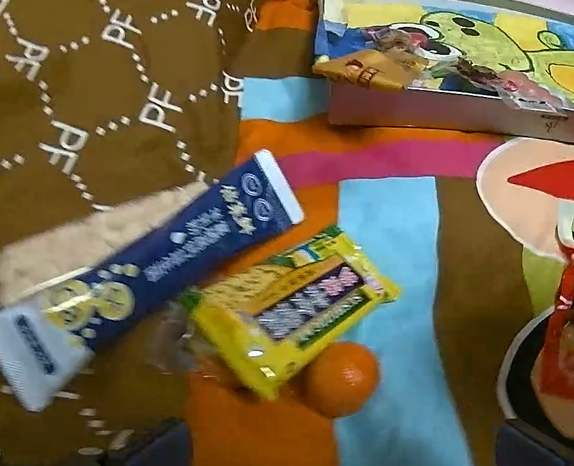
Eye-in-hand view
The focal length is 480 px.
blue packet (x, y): (142, 279)
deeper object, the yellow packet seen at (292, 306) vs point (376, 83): Point (376, 83).
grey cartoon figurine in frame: No.
